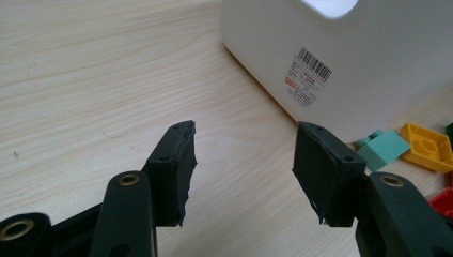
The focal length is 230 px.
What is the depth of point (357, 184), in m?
0.072
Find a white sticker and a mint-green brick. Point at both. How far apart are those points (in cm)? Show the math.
White sticker: at (309, 73), depth ≈ 14.5 cm
Mint-green brick: at (386, 146), depth ≈ 16.9 cm
Difference across the image ≈ 8.1 cm
Depth difference = 16.9 − 14.5 = 2.4 cm
Total distance = √(difference across the image² + depth difference²) = √(8.1² + 2.4²) = 8.4 cm
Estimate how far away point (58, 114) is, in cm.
16.8
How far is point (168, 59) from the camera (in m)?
0.216
